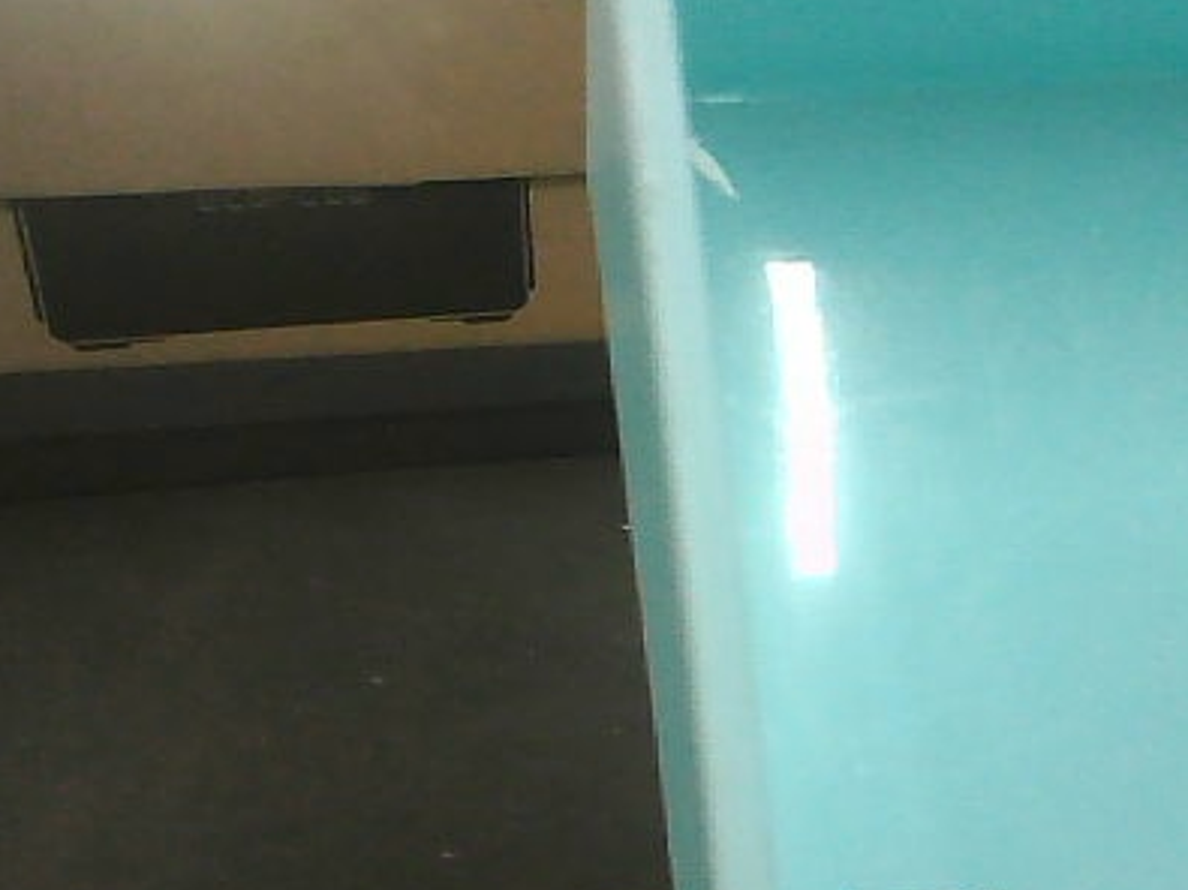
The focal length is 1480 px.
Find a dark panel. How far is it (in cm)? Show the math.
Position in the image: (281, 254)
Opposite edges: (29, 275), (530, 245)
Size in pixels = √((530 − 29)² + (275 − 245)²) = 502 px
Physical size ≈ 24.3 cm
Distance = focal length × physical size ÷ size in pixels = 1480 × 24.3 ÷ 502 = 71.6 cm
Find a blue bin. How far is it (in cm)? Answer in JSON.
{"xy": [1186, 669], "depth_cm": 20.5}
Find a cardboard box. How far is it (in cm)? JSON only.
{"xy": [190, 55], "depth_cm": 69.5}
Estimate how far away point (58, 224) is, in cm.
71.5
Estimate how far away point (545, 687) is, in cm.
74.9
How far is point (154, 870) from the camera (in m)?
0.633
